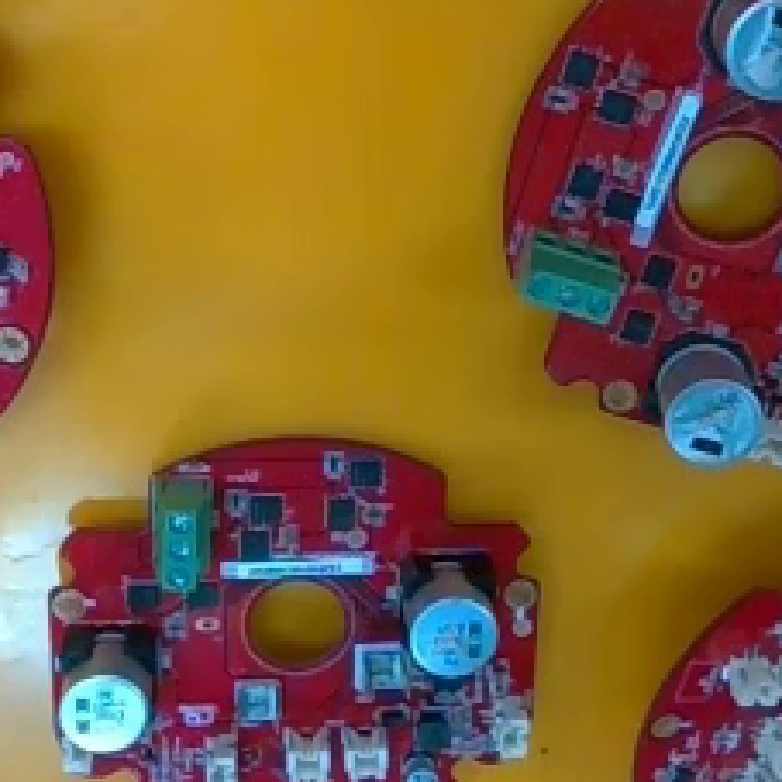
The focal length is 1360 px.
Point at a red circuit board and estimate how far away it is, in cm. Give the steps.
Position in the image: (366, 525)
Opposite edges: (53, 654), (535, 654)
Span in pixels = 535 − 53 = 482 px
Physical span ≈ 9.1 cm
Distance from the camera = focal length × physical span ÷ span in pixels = 1360 × 9.1 ÷ 482 = 25.7 cm
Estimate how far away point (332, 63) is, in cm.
22.1
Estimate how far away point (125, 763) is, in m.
0.255
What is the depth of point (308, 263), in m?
0.234
